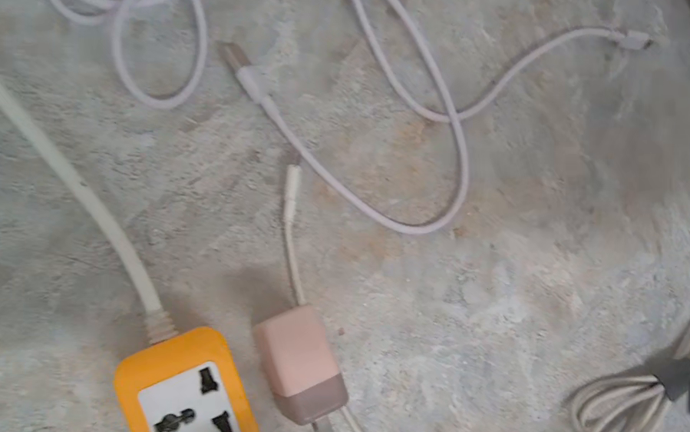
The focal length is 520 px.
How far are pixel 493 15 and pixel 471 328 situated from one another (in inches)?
6.69

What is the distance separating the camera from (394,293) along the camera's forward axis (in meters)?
0.268

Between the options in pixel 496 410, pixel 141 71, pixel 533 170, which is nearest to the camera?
pixel 141 71

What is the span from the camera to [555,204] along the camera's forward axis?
311 mm

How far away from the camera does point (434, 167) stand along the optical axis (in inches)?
11.39

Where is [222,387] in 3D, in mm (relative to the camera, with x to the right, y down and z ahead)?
(-51, 67, 205)

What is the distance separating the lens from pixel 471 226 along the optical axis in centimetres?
29.0

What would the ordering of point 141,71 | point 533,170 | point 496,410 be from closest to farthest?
1. point 141,71
2. point 496,410
3. point 533,170

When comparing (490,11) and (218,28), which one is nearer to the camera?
(218,28)

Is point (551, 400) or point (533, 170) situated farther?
point (533, 170)

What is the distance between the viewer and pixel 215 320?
0.237 metres

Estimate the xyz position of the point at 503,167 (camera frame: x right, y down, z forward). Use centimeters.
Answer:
(9.0, -2.4, 30.4)

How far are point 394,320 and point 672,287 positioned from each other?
191mm

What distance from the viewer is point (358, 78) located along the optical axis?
0.932ft

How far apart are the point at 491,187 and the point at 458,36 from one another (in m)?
0.082

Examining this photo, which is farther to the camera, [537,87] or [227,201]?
[537,87]

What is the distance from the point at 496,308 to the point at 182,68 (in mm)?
201

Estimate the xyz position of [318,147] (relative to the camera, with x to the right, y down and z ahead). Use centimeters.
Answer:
(-1.4, -3.1, 27.0)

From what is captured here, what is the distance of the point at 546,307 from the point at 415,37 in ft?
0.522

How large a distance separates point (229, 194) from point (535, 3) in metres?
0.216

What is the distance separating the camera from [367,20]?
0.949ft

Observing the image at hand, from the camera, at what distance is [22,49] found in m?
0.233

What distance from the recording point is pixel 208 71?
0.850 feet
